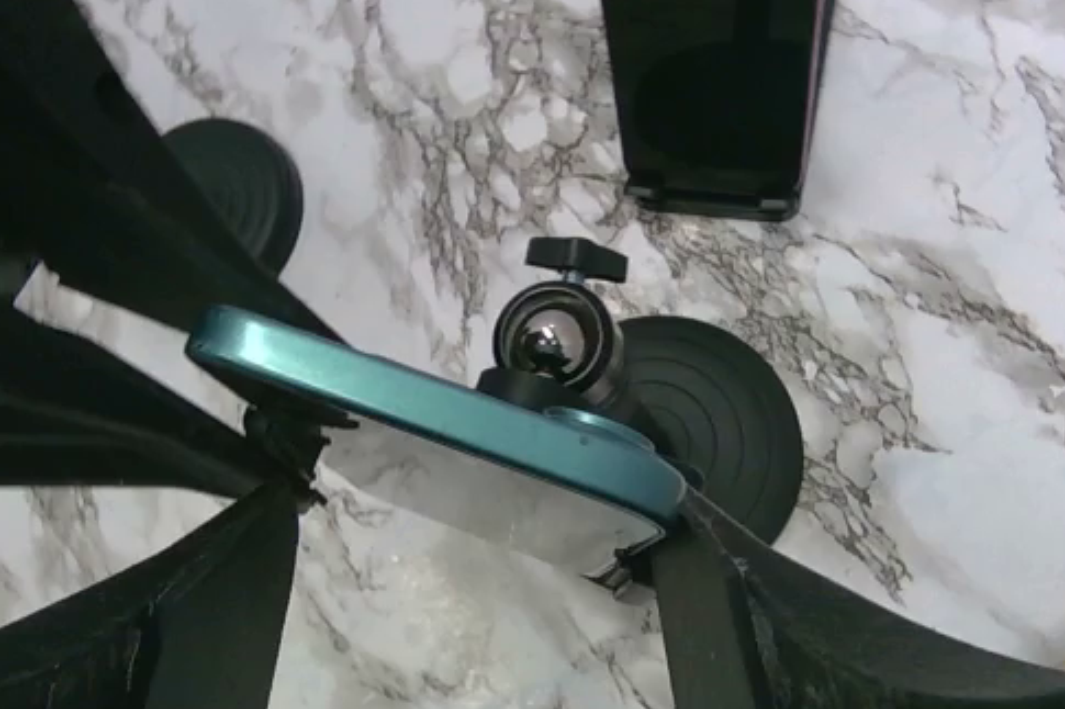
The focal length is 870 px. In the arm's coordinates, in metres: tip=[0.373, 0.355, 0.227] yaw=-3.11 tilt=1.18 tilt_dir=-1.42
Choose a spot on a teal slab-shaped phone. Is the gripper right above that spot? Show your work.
Teal slab-shaped phone: pixel (572, 490)
Spot straight below the gripper: (471, 498)
Gap right in the picture ≈ 0.022 m
Gap up in the picture ≈ -0.003 m
Picture right, in the arm's axes = (cos(yaw), sin(yaw)) = (cos(-3.11), sin(-3.11)) = (-1.000, -0.032)
Picture up, in the arm's axes = (-sin(yaw), cos(yaw)) = (0.032, -1.000)
Move = gap right · picture right + gap up · picture up = 0.022 · (-1.000, -0.032) + (-0.003) · (0.032, -1.000) = (-0.022, 0.002) m
Goal = tip + move = (0.373, 0.355) + (-0.022, 0.002) = (0.351, 0.357) m
Distance to move = √((-0.022)² + 0.002²) = 0.022 m
Lined up (within 0.02 m)? 0.022 ≥ 0.02, so no
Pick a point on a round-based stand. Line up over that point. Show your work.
Round-based stand: pixel (716, 400)
Spot straight below the gripper: (471, 498)
Gap right in the picture ≈ 0.033 m
Gap up in the picture ≈ 0.064 m
Picture right, in the arm's axes = (cos(yaw), sin(yaw)) = (cos(-3.11), sin(-3.11)) = (-1.000, -0.032)
Picture up, in the arm's axes = (-sin(yaw), cos(yaw)) = (0.032, -1.000)
Move = gap right · picture right + gap up · picture up = 0.033 · (-1.000, -0.032) + 0.064 · (0.032, -1.000) = (-0.031, -0.065) m
Goal = tip + move = (0.373, 0.355) + (-0.031, -0.065) = (0.342, 0.290) m
Distance to move = √((-0.031)² + (-0.065)²) = 0.072 m
Lined up already (within 0.02 m)? 0.072 ≥ 0.02, so no
